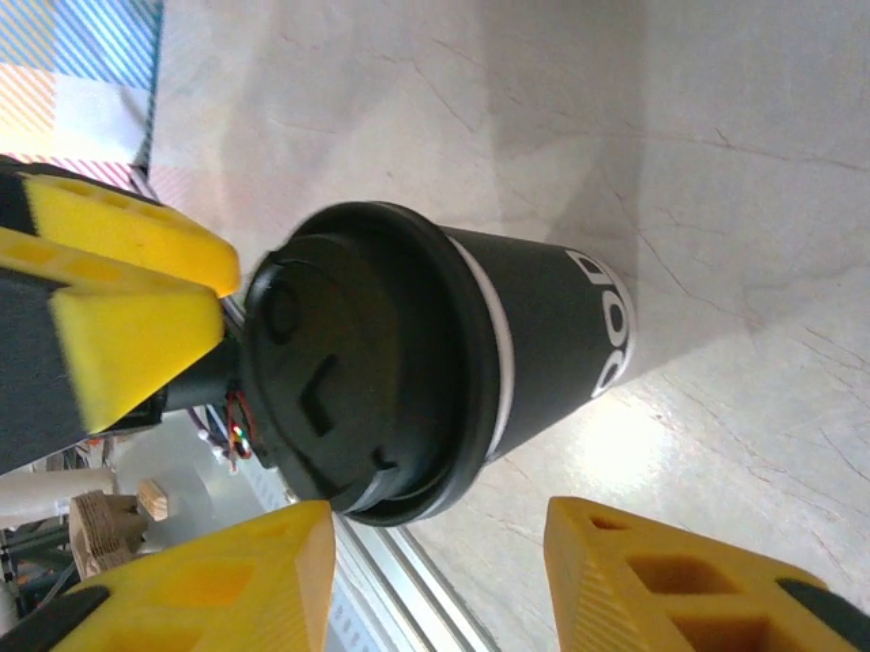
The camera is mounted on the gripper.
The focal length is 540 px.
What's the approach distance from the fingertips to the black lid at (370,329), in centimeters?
3.9

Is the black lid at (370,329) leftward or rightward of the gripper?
left

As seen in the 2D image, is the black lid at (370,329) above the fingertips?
yes

